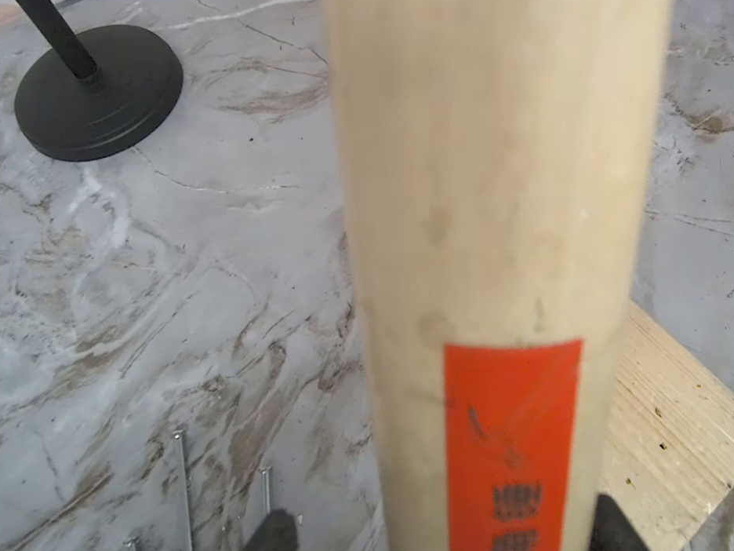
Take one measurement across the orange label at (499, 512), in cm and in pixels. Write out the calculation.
Real size ≈ 1.4 cm
Edge pixels: (447, 512), (565, 512)
Size in pixels = 565 - 447 = 118 px
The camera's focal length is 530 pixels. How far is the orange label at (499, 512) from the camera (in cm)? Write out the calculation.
Distance = focal length * real size / size in pixels = 530 * 1.4 / 118 = 6.3 cm
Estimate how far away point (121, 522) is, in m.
0.249
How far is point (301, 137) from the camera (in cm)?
35.3
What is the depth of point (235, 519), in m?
0.247
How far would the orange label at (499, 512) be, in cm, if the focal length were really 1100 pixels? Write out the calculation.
Distance = focal length * real size / size in pixels = 1100 * 1.4 / 118 = 13.1 cm
